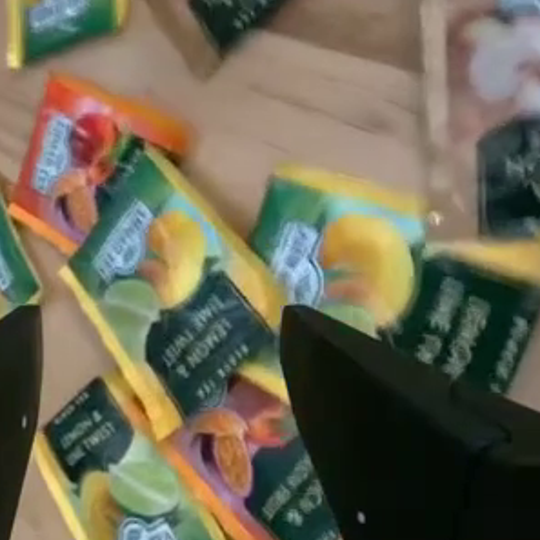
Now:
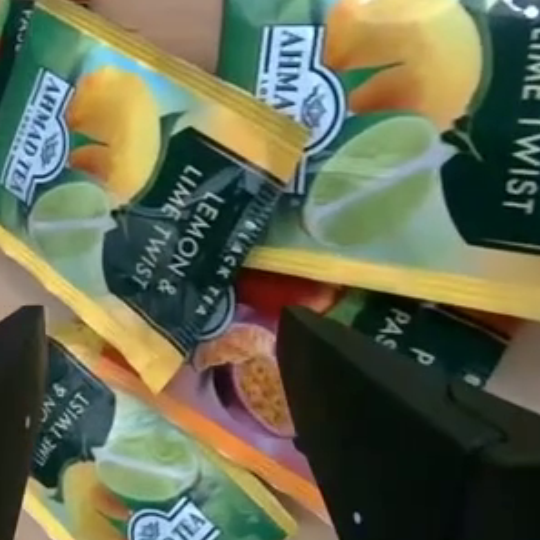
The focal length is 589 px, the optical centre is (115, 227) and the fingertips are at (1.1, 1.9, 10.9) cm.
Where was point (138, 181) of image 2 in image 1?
[180, 296]
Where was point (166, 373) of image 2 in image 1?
[169, 428]
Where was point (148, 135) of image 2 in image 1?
[194, 267]
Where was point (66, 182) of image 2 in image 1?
[134, 279]
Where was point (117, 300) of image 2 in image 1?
[149, 368]
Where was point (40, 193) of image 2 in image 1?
[116, 280]
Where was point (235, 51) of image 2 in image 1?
[265, 230]
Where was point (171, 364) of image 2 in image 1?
[174, 423]
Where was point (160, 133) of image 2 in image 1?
[203, 268]
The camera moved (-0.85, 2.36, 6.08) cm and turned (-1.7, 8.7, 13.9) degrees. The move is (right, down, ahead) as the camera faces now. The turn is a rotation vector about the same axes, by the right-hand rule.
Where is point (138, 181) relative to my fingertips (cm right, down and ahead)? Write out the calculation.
Same point in image 1: (180, 296)
Lens distortion: small
Corrected for the turn = (180, 296) rotated by (1.7, -8.7, -13.9) degrees = (104, 271)
Disparity in y = 271 - 181 = 90 px
Pixels from centre = 271 - 227 = 44 px
Depth = (focal length * move down - pixels from centre * move ahead) / disparity = (589 * 2.36 - 44 * 6.08) / 90 = (1390.04 - 267.52) / 90 = 1122.52 / 90 = 12.5 cm
Right of the camera = (x - centre x) * depth / focal length = (138 - 115) * 12.5 / 589 = 0.5 cm
Down from the camera = (y - centre y) * depth / focal length = (181 - 227) * 12.5 / 589 = -1.0 cm
Offset = (right, down, depth) - fingertips = (0.5, -1.0, 12.5) - (1.1, 1.9, 10.9) = (-0.6, -2.9, 1.6) cm
Between the fingers? no
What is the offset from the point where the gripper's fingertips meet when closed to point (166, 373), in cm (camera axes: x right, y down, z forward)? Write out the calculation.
Same point in image 1: (169, 428)
Lens distortion: small
Corrected for the turn = (169, 428) rotated by (1.7, -8.7, -13.9) degrees = (124, 399)
Disparity in x = 124 - 166 = -42 px
Pixels from centre = 124 - 115 = 9 px
Depth = (focal length * move right - pixels from centre * move ahead) / disparity = (589 * (-0.85) - 9 * 6.08) / (-42) = (-500.65 - 54.72) / (-42) = -555.37 / (-42) = 13.2 cm
Right of the camera = (x - centre x) * depth / focal length = (166 - 115) * 13.2 / 589 = 1.1 cm
Down from the camera = (y - centre y) * depth / focal length = (373 - 227) * 13.2 / 589 = 3.3 cm
Offset = (right, down, depth) - fingertips = (1.1, 3.3, 13.2) - (1.1, 1.9, 10.9) = (0.0, 1.4, 2.3) cm
Between the fingers? no
